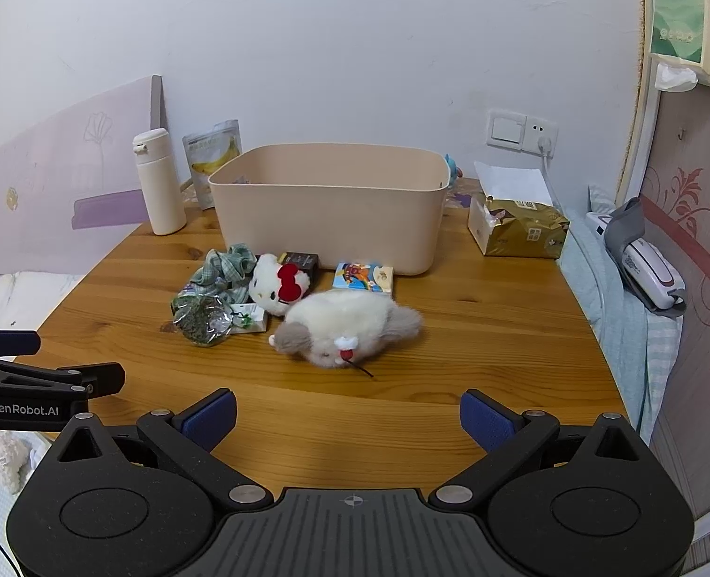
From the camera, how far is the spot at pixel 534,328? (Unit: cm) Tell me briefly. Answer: 35.6 centimetres.
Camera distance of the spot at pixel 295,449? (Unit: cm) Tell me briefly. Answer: Roughly 24.7 centimetres from the viewpoint.
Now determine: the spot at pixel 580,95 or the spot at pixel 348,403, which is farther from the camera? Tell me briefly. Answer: The spot at pixel 580,95, I'd say.
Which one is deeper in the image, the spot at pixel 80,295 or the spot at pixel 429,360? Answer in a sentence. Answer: The farther one is the spot at pixel 80,295.
